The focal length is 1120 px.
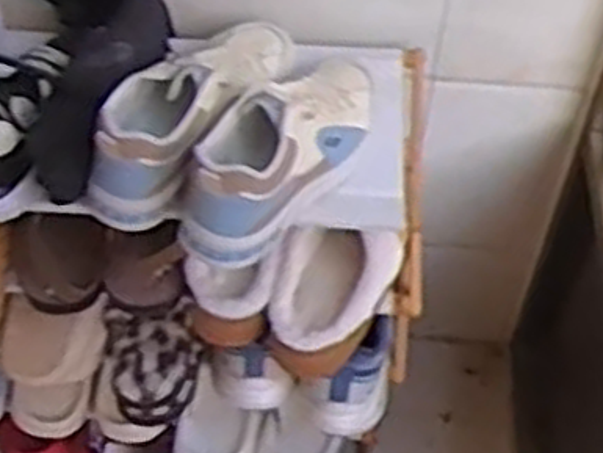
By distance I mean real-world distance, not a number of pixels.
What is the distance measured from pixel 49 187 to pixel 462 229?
630 mm

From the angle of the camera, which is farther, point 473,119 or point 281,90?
point 473,119

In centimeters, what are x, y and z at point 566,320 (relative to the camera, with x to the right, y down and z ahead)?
(35.7, 12.6, 152.5)

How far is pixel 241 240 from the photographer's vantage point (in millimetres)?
1003

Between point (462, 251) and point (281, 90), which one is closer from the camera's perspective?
point (281, 90)

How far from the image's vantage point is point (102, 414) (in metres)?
1.339

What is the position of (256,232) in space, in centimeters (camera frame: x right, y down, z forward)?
(-4.1, 0.6, 101.2)

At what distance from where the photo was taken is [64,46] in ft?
3.582

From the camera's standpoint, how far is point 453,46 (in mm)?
1232

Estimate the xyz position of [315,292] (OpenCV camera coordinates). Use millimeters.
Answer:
(14, 66, 1130)

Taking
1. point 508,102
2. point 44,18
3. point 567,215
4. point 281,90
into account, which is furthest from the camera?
point 567,215

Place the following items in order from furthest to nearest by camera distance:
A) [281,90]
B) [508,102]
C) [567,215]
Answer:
1. [567,215]
2. [508,102]
3. [281,90]

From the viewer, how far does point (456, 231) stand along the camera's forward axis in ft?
4.786

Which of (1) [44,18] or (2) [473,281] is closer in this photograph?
(1) [44,18]

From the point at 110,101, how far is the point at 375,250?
30.0 centimetres

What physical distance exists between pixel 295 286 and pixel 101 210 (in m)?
0.215

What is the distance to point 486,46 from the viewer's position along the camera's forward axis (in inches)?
48.12

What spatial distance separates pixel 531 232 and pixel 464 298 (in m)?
0.141

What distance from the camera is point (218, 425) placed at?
128.5 cm

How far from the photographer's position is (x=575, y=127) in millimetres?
1336

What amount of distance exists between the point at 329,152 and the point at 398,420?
61.9cm

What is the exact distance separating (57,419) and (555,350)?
67.8 cm

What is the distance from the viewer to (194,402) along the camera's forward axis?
1.262m
